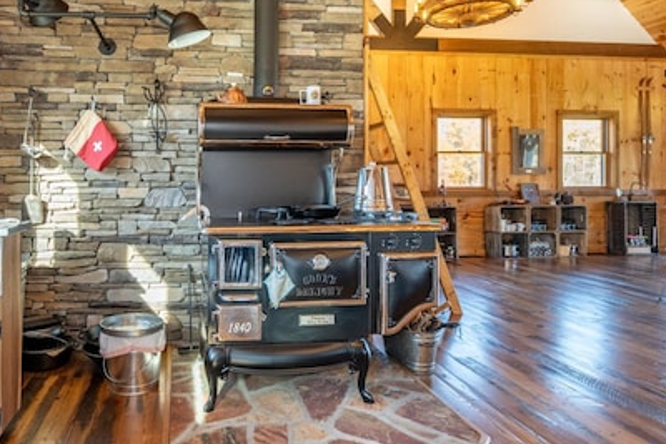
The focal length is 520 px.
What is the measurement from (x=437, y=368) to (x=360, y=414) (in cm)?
83

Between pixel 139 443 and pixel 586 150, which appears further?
pixel 586 150

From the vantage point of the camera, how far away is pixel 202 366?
10.2ft

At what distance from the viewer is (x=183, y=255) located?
3482 mm

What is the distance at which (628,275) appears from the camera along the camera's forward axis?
6.39 m

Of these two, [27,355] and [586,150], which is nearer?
[27,355]

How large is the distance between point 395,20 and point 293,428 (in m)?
6.20

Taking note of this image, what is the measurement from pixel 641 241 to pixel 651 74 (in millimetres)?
2579

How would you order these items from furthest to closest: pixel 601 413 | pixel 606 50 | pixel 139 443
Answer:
pixel 606 50
pixel 601 413
pixel 139 443

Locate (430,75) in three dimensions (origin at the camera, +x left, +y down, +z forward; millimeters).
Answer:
(-1373, -2108, 7642)

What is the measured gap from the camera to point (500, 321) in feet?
13.9

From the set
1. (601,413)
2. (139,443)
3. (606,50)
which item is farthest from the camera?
(606,50)

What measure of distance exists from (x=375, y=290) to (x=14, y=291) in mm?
1681

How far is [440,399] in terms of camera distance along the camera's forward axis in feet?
8.83

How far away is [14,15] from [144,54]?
2.73ft

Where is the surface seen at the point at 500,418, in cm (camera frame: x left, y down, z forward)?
(-76, 91, 251)

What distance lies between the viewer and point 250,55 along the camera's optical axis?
353 cm

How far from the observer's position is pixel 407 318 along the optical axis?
8.97ft

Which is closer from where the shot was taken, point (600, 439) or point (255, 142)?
point (600, 439)

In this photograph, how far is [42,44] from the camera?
3211 millimetres

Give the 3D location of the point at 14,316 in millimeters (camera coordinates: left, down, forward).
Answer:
(1393, 415, 2175)

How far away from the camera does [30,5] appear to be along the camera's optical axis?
3028 mm

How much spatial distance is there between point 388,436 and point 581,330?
2.35m
